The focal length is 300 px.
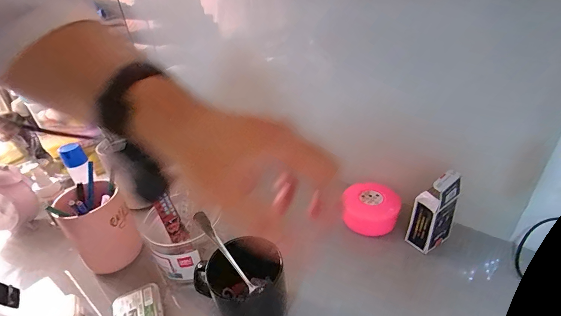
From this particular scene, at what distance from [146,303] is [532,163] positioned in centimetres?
56.7

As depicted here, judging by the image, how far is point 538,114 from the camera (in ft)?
1.224

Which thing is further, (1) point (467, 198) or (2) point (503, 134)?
(1) point (467, 198)

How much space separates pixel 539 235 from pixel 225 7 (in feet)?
5.337

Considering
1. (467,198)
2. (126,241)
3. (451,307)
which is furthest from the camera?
(467,198)

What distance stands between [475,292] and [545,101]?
262mm

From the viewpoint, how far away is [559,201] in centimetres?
41.8

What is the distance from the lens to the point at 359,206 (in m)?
0.496

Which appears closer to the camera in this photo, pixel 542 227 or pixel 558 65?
pixel 558 65

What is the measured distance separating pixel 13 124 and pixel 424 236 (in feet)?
3.011

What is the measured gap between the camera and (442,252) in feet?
1.530

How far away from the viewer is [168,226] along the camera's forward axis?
18.42 inches

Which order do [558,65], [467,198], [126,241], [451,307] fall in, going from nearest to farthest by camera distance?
[558,65]
[451,307]
[126,241]
[467,198]

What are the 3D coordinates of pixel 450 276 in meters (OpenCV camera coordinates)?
(0.248, 0.173, 0.435)

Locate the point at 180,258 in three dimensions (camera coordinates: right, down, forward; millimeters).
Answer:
(-140, 140, 418)

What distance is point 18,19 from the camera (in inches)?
9.53

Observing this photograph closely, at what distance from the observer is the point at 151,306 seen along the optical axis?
15.37 inches

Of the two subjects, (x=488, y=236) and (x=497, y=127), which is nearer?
(x=497, y=127)

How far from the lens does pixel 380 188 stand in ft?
1.745

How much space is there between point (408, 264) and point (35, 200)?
2.213 feet

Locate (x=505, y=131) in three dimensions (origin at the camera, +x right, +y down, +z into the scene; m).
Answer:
(0.312, -0.037, 0.414)

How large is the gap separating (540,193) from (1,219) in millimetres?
904

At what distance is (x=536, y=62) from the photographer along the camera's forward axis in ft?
1.014
